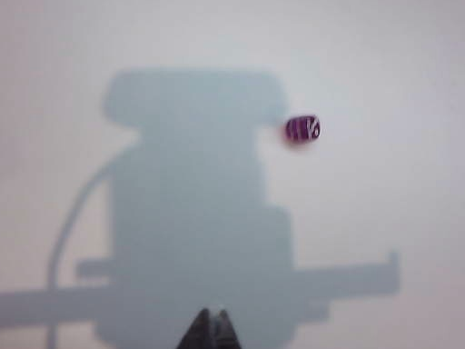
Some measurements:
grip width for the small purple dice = 0.7 inches
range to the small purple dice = 8.0 inches
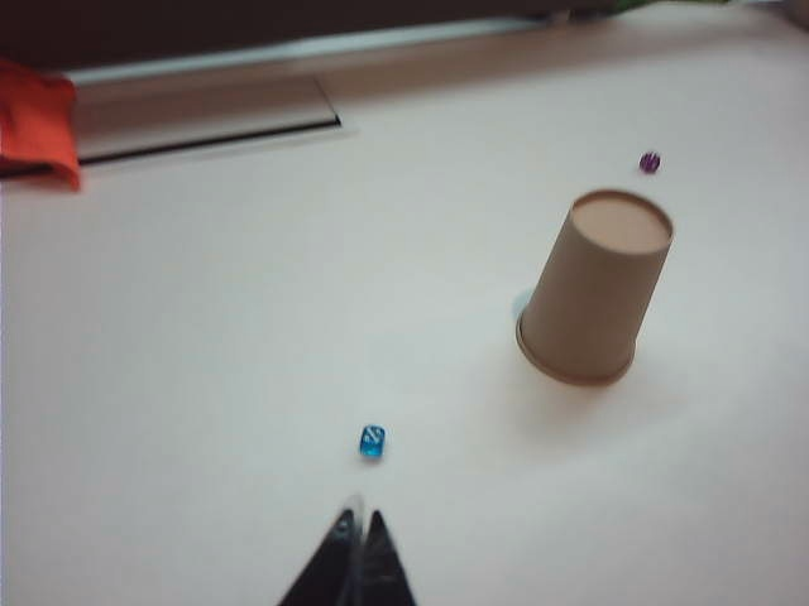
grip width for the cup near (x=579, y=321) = 2.2 inches
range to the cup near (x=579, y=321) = 12.2 inches
